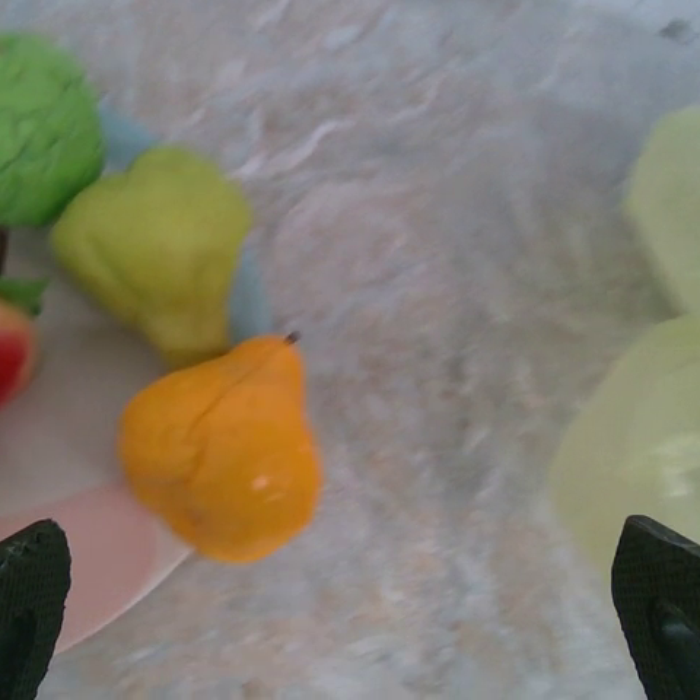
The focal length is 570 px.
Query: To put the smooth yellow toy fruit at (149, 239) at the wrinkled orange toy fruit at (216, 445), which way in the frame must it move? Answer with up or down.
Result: down
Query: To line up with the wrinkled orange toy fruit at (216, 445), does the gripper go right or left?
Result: left
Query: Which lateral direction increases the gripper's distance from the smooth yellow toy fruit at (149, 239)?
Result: right
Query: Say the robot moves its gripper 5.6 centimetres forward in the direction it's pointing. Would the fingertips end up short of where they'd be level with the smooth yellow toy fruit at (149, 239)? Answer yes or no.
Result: yes
